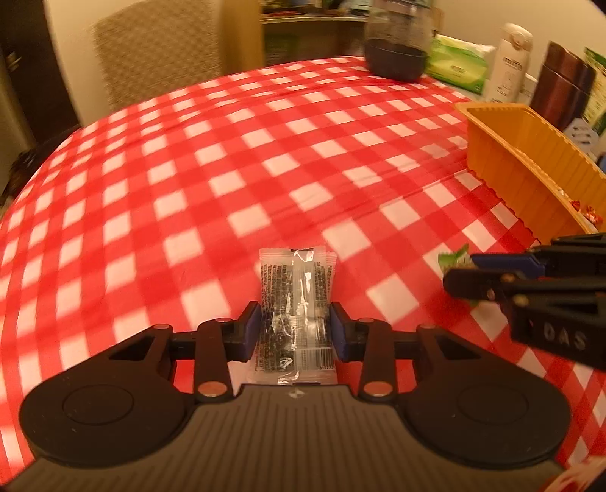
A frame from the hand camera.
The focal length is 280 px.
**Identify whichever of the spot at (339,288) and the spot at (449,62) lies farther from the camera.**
the spot at (449,62)

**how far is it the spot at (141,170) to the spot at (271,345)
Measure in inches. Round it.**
around 9 inches

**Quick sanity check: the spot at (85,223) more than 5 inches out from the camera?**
yes

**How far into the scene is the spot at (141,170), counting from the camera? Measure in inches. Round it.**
around 10 inches

